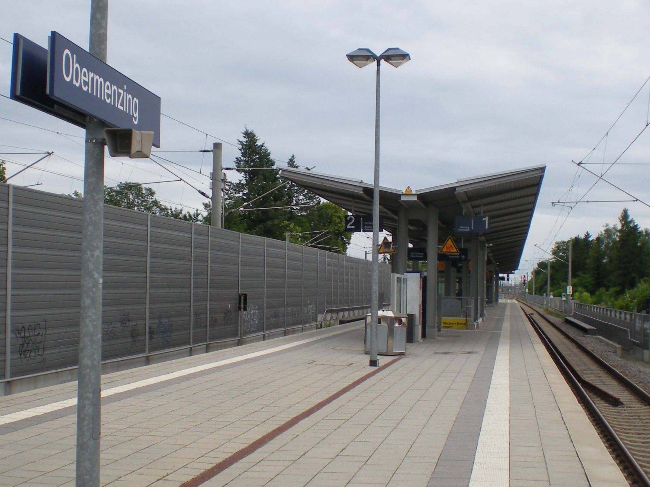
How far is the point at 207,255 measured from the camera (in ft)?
59.1

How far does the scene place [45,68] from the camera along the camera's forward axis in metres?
4.93

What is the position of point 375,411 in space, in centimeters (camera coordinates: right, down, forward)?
(71, 234, 1026)

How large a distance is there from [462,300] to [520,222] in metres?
6.81

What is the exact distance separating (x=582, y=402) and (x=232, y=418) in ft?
24.1

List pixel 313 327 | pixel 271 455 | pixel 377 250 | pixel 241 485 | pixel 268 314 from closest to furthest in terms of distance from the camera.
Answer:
pixel 241 485, pixel 271 455, pixel 377 250, pixel 268 314, pixel 313 327

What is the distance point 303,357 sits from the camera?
58.3 ft

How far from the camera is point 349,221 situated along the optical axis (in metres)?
27.8

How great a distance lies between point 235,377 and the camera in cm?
1355

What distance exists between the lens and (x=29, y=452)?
7.32 metres

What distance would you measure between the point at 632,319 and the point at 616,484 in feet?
77.0

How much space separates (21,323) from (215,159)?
14968 mm

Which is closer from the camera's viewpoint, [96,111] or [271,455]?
[96,111]

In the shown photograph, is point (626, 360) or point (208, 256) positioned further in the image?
point (626, 360)

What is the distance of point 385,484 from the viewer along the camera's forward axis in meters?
6.42

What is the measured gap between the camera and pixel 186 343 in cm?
1704

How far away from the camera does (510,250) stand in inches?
2378

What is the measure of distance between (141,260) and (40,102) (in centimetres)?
999

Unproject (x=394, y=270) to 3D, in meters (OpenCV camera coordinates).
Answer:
(2.66, 1.02, 28.17)

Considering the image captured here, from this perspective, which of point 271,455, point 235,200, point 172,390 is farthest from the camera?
point 235,200

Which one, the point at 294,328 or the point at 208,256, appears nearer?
the point at 208,256

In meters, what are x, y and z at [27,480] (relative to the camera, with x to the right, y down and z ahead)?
(-2.53, 2.02, 6.33)

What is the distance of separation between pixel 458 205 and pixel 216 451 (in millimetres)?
20589
